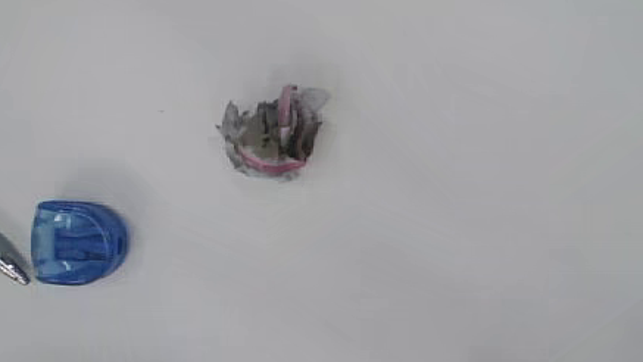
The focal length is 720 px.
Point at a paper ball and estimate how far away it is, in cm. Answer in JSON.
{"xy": [274, 133], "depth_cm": 28.5}
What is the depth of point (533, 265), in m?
0.303
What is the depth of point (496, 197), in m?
0.302
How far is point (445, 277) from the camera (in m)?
0.309
